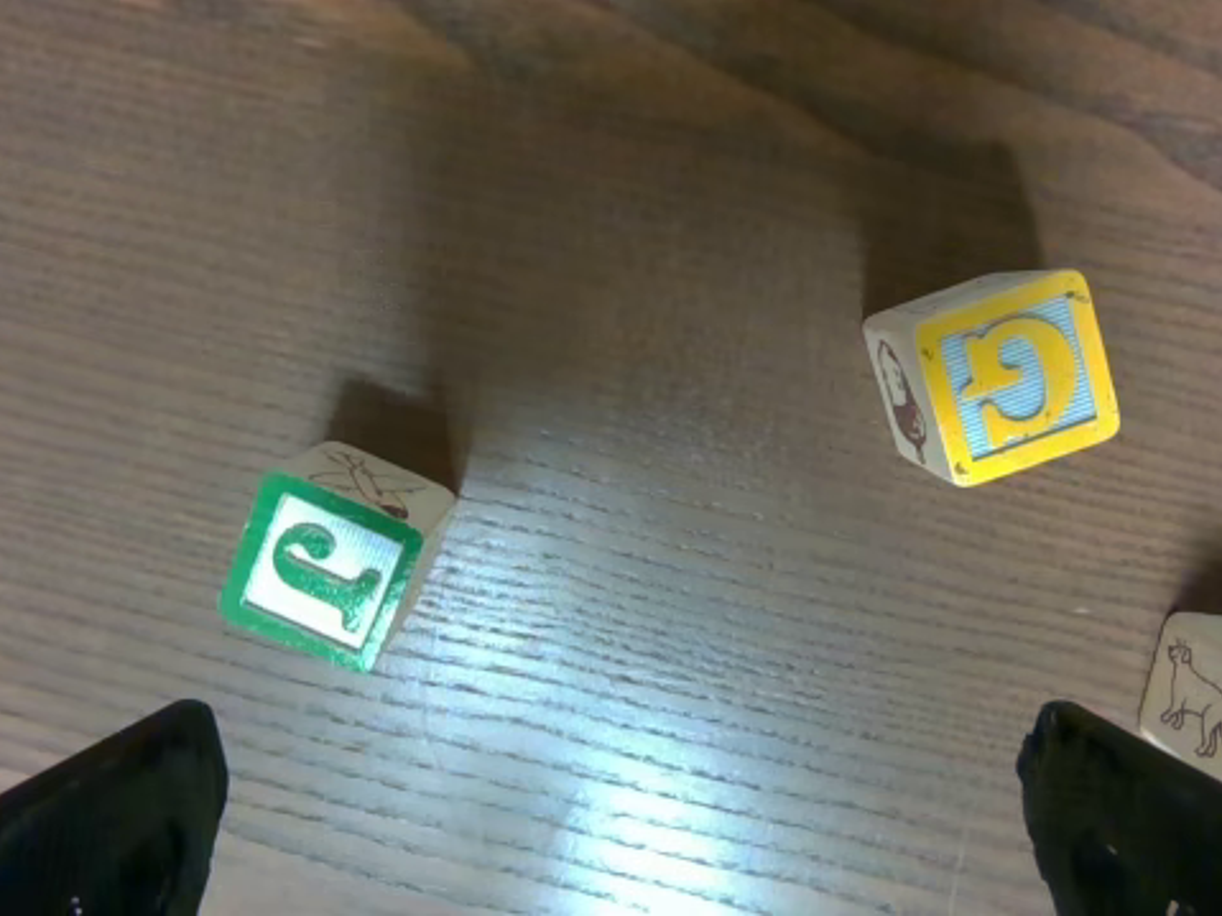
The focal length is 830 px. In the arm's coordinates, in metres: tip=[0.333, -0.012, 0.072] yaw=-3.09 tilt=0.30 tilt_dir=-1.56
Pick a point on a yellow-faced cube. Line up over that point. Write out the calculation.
Yellow-faced cube: pixel (986, 350)
Going straight down, the gripper lands at: (606, 557)
Offset right in the picture: about 0.062 m
Offset up in the picture: about 0.045 m
Picture right, in the arm's axes = (cos(yaw), sin(yaw)) = (cos(-3.09), sin(-3.09)) = (-0.999, -0.052)
Picture up, in the arm's axes = (-sin(yaw), cos(yaw)) = (0.052, -0.999)
Move = offset right * picture right + offset up * picture up = 0.062 * (-0.999, -0.052) + 0.045 * (0.052, -0.999) = (-0.060, -0.048) m
Target = tip + move = (0.333, -0.012) + (-0.060, -0.048) = (0.273, -0.060) m
Length of the move = sqrt((-0.060)^2 + (-0.048)^2) = 0.077 m
Lined up already (within 0.02 m)? 0.077 >= 0.02, so no
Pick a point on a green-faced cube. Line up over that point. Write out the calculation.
Green-faced cube: pixel (345, 524)
Going straight down, the gripper lands at: (606, 557)
Offset right in the picture: about -0.045 m
Offset up in the picture: about 0.014 m
Picture right, in the arm's axes = (cos(yaw), sin(yaw)) = (cos(-3.09), sin(-3.09)) = (-0.999, -0.052)
Picture up, in the arm's axes = (-sin(yaw), cos(yaw)) = (0.052, -0.999)
Move = offset right * picture right + offset up * picture up = -0.045 * (-0.999, -0.052) + 0.014 * (0.052, -0.999) = (0.046, -0.012) m
Target = tip + move = (0.333, -0.012) + (0.046, -0.012) = (0.379, -0.024) m
Length of the move = sqrt(0.046^2 + (-0.012)^2) = 0.048 m
Lined up already (within 0.02 m)? 0.048 >= 0.02, so no
